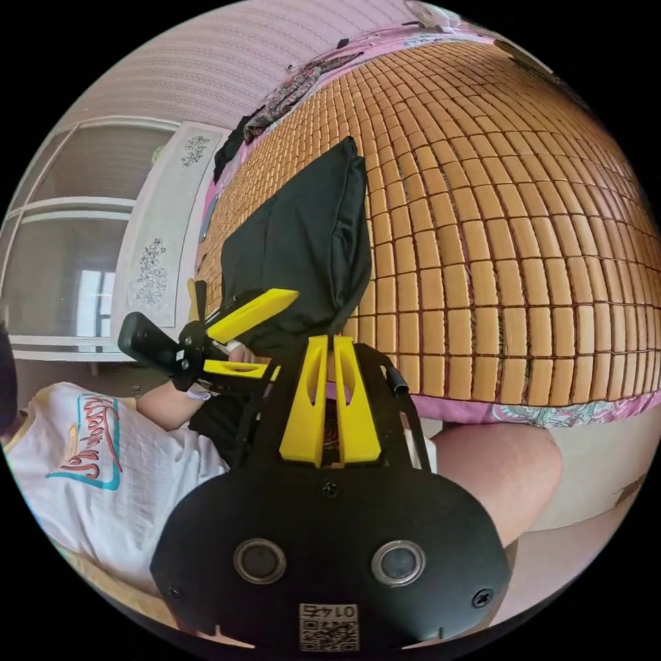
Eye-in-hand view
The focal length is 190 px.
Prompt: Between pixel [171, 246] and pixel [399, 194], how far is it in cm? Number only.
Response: 136.5

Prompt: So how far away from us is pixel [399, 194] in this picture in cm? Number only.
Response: 17.6

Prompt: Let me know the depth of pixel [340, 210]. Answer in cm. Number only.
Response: 21.8

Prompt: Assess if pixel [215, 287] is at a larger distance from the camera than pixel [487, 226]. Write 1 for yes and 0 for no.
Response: 1

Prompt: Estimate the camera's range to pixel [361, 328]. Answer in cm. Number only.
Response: 21.3

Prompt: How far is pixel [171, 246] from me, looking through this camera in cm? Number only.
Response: 88.5

